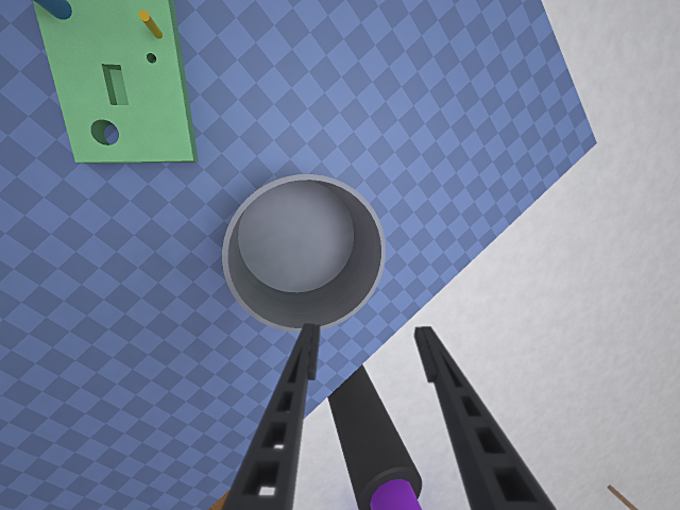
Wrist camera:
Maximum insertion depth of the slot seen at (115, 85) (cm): 1
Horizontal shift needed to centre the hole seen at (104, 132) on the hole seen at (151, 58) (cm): 6
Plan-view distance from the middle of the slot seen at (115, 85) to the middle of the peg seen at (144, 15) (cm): 5
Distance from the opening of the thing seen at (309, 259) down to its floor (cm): 7
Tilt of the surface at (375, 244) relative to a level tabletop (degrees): 90
